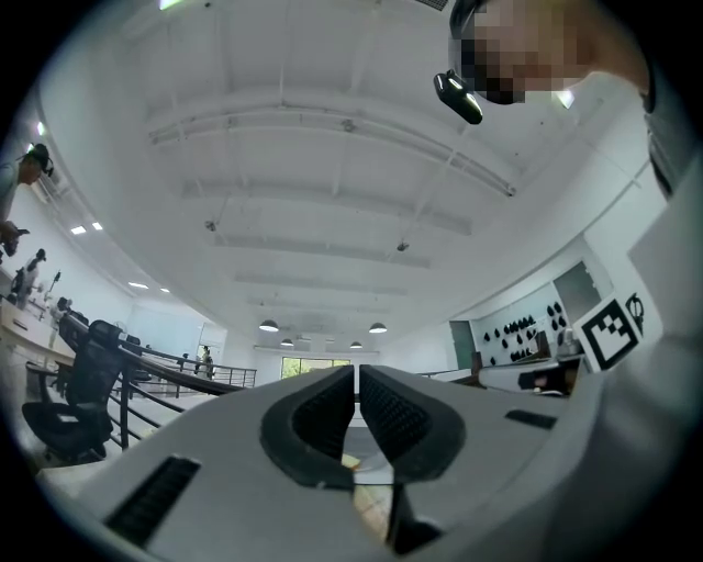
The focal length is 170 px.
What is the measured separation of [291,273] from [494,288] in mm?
4828

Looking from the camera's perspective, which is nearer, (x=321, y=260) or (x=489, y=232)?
(x=489, y=232)

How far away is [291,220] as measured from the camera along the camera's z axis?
298.5 centimetres

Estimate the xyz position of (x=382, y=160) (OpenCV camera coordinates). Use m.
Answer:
(0.414, -1.666, 2.000)

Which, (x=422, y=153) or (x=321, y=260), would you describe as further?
(x=321, y=260)

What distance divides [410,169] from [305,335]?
262.27 inches

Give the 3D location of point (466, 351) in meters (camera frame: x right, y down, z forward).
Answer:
(3.196, 2.025, 3.950)

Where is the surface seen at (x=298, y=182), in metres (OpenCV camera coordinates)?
(-0.856, -1.529, 2.309)

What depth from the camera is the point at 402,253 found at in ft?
12.587

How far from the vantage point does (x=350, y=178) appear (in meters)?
2.270

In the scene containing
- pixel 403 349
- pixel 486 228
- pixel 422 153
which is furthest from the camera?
pixel 403 349

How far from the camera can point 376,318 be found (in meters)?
6.646

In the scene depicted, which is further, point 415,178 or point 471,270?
point 471,270

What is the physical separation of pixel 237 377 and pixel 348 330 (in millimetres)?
4928

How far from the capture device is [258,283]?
4588 mm

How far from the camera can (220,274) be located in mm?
4058

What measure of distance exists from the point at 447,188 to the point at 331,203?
191.7 centimetres

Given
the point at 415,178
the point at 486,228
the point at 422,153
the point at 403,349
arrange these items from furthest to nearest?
the point at 403,349 → the point at 486,228 → the point at 415,178 → the point at 422,153

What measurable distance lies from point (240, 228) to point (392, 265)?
144.16 inches

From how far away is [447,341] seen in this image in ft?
13.273

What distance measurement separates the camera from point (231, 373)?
14.289ft

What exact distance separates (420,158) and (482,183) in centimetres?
108.7

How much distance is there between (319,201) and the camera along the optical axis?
2479mm
